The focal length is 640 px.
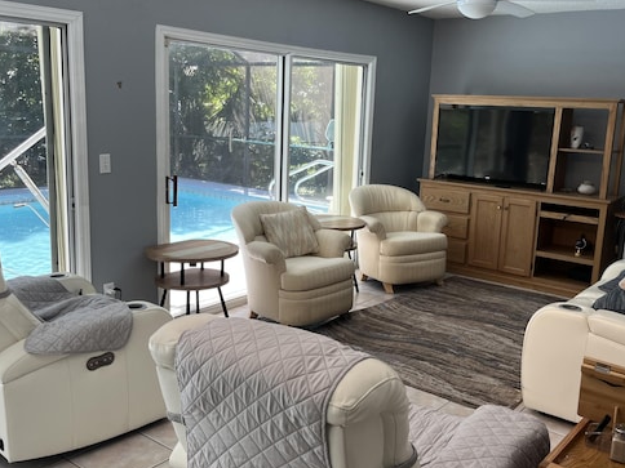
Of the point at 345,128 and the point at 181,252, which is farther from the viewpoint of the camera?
the point at 345,128

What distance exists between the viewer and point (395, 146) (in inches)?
263

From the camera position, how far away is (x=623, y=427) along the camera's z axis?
196 centimetres

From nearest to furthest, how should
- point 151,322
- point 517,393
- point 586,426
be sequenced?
point 586,426, point 151,322, point 517,393

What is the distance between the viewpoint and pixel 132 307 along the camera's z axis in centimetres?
313

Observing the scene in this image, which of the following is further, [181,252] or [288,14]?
[288,14]

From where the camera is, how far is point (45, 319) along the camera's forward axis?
9.98 feet

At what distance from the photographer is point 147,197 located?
4.37m

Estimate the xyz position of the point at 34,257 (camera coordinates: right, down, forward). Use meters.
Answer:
(-1.74, 0.14, 4.06)

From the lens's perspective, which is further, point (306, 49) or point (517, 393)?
point (306, 49)

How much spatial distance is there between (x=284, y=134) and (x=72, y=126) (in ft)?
6.52

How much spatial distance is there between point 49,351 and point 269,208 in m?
2.36

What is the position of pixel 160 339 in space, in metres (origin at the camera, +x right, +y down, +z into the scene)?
(-0.42, 0.29, 1.78)

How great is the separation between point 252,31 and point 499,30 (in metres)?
2.89

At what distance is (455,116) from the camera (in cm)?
626

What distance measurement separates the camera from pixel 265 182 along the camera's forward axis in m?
5.47

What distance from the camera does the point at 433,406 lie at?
3.50 m

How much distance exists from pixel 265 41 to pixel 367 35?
1.40m

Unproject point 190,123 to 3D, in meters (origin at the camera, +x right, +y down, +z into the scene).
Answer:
(-0.90, -0.82, 4.74)

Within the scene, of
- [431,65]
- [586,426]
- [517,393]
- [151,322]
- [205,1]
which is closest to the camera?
[586,426]

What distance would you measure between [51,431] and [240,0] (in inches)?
130

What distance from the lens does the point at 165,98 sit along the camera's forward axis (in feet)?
14.4

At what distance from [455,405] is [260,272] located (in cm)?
164
